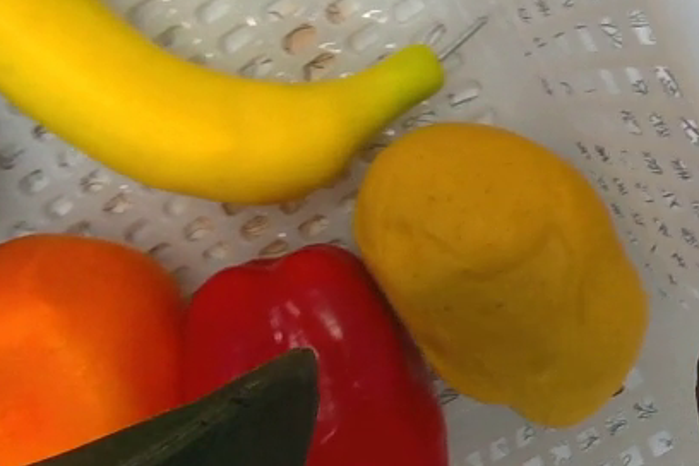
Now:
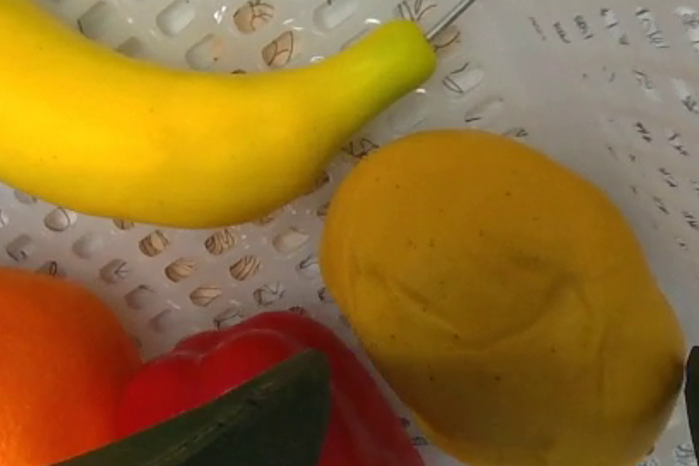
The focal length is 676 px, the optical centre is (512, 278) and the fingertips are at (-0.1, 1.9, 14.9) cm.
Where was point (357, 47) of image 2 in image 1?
[381, 65]
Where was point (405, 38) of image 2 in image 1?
[420, 58]
